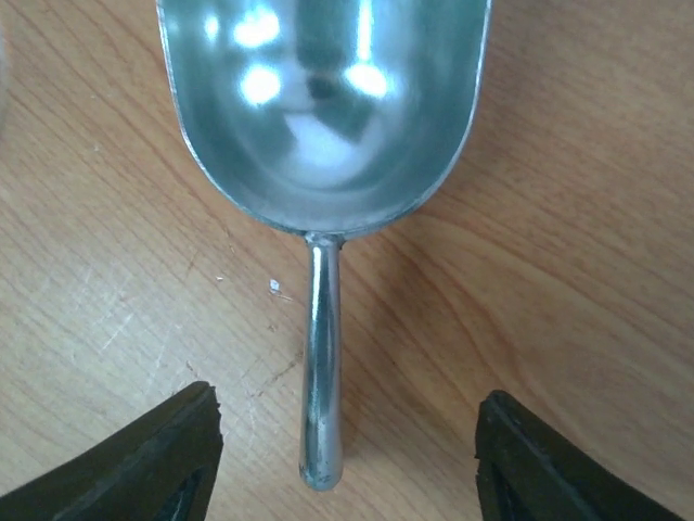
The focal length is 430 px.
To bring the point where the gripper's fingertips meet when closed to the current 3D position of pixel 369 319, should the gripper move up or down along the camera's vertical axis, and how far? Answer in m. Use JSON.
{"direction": "up", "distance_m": 0.018}

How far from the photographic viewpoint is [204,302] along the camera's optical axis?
12.6 cm

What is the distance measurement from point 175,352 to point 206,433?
0.051 meters

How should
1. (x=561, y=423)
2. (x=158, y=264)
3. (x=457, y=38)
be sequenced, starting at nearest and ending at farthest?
(x=457, y=38)
(x=561, y=423)
(x=158, y=264)

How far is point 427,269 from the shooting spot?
112mm

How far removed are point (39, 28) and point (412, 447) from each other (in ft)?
0.570

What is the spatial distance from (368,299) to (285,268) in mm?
25

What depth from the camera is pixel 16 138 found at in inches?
5.50

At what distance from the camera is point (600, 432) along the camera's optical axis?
104mm

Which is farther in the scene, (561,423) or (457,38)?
(561,423)

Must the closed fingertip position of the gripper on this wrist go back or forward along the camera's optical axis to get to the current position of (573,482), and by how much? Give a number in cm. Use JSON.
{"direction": "back", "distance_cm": 3.9}

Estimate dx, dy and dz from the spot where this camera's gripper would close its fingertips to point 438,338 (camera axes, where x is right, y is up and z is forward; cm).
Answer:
(2.3, 1.3, 1.7)

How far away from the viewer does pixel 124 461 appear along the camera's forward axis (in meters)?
0.062

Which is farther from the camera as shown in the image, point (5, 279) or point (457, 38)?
point (5, 279)

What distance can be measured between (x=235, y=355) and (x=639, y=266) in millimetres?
109

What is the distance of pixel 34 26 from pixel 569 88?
0.539ft

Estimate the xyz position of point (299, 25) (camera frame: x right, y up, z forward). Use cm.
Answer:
(-1.1, 5.2, 9.3)

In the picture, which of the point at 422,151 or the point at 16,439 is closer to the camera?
the point at 422,151

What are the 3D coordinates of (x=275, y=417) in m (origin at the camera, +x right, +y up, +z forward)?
(-0.021, -0.045, 0.122)

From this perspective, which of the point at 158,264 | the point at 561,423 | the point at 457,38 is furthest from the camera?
the point at 158,264

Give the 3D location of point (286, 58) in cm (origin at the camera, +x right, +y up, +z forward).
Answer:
(-1.4, 4.5, 9.5)

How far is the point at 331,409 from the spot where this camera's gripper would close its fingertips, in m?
0.007

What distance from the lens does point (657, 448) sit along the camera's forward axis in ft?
0.333

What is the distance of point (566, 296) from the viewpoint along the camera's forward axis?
0.345 feet

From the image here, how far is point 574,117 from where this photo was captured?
0.104 m

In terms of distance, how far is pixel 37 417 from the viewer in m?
0.140

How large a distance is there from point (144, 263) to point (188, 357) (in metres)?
0.032
